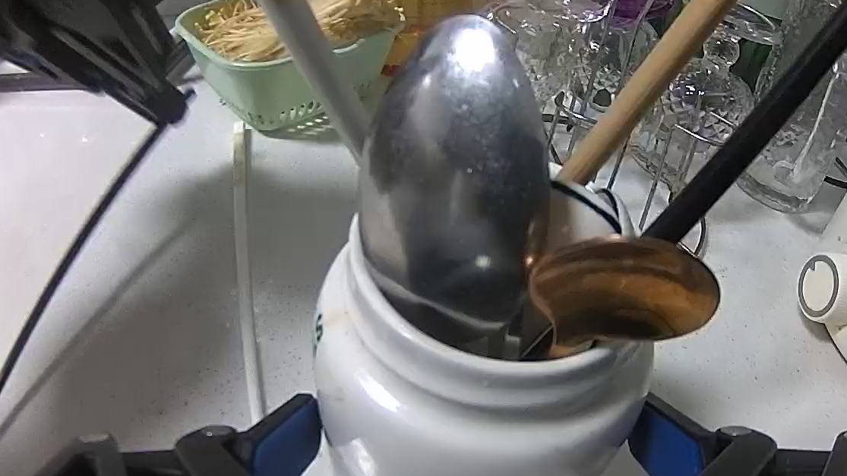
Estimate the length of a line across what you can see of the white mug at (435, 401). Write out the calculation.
Physical span ~ 6.4 cm
Endpoints: (314, 374), (621, 443)
Apparent span = sqrt((621 - 314)**2 + (443 - 374)**2) = 315 px
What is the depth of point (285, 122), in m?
0.343
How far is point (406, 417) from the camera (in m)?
0.097
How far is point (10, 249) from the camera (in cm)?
24.9
